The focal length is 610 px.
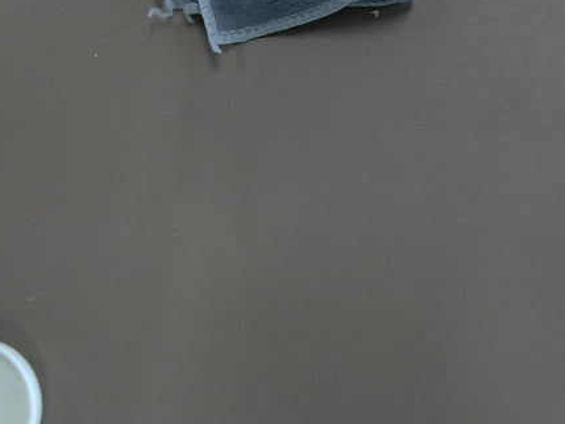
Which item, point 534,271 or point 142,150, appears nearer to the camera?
point 534,271

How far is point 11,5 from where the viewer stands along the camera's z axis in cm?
33.9

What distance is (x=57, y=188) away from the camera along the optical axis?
32.7 cm

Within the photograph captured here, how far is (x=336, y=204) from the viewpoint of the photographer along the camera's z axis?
0.967 ft

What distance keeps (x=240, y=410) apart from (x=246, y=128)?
0.454 ft

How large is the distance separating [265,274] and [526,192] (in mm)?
130

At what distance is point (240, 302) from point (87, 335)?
8.2cm

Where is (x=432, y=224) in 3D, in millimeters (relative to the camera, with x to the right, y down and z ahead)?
(71, 6, 284)

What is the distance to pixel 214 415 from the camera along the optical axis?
30.2 cm

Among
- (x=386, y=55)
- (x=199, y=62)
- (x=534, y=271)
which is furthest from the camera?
(x=199, y=62)

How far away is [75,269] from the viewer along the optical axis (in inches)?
12.69

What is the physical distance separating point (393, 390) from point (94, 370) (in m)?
0.151

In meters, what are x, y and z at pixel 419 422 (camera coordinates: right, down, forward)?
(0.064, 0.098, 0.281)

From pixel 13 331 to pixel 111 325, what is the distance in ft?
0.178

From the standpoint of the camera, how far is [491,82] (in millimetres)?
281

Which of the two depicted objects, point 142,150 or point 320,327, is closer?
point 320,327

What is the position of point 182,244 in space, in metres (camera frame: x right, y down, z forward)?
(-0.050, 0.016, 0.311)

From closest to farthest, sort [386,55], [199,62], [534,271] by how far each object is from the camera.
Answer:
[534,271], [386,55], [199,62]

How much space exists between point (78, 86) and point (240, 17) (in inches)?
3.73

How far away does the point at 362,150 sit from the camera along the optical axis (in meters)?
0.293

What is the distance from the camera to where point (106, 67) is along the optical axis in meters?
0.325

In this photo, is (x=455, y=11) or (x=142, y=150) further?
(x=142, y=150)

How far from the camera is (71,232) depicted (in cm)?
32.4
